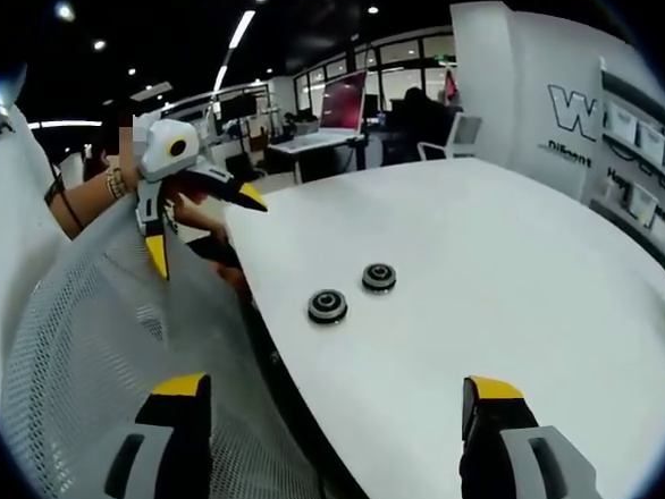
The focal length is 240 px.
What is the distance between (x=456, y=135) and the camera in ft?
4.293

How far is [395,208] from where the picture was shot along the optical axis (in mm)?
472

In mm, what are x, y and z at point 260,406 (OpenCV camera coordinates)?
(-65, 139, 174)

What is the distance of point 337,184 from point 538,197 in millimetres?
598

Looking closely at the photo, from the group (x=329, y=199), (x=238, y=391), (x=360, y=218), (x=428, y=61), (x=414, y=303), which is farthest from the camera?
(x=428, y=61)

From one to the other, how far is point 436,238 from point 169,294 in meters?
0.382

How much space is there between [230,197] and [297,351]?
0.206 m

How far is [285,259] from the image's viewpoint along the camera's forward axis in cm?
36.1

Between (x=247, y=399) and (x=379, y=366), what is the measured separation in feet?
0.414

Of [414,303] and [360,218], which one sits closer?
[414,303]

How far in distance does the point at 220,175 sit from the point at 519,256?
1.532 ft

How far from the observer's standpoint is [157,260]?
7.98 inches

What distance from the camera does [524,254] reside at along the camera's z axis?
1.024 ft

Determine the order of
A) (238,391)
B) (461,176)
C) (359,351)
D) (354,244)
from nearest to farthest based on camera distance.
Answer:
(238,391), (359,351), (354,244), (461,176)

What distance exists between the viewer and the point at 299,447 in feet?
0.496

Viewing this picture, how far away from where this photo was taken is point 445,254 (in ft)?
1.097

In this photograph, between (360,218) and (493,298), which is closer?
(493,298)

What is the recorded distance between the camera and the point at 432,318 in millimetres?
245

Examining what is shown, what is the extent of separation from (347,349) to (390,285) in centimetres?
10.0

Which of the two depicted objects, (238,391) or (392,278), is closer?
(238,391)

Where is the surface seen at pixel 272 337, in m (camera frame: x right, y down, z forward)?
(-0.066, 0.096, 0.246)

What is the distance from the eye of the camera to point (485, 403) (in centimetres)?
6.6

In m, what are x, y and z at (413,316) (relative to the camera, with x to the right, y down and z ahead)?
(0.090, 0.075, 0.250)
